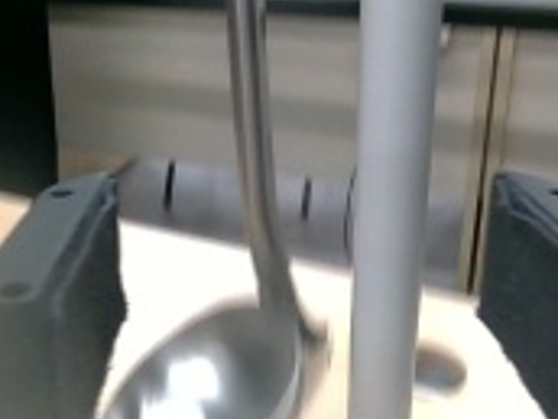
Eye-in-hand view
From the viewpoint of this photo, the pole at (400, 180) is 0.172 m away.
As the crow flies, the point at (241, 274) to the pole at (400, 180) is 0.368 m.
The estimated depth of the point at (72, 141) from the camera is 1.875 m.
